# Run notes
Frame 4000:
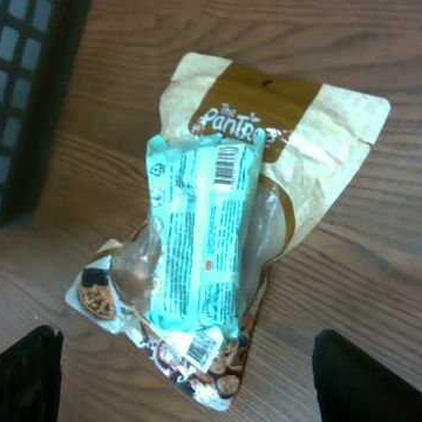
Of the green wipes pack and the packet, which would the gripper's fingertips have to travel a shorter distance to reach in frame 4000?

green wipes pack

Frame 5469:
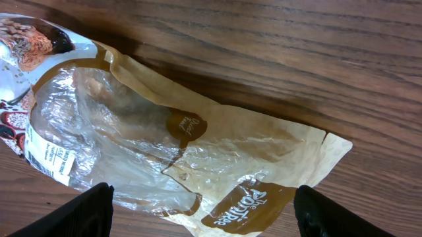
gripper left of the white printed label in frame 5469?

no

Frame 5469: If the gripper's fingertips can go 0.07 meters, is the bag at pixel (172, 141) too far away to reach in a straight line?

no

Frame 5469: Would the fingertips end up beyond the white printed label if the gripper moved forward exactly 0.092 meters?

yes

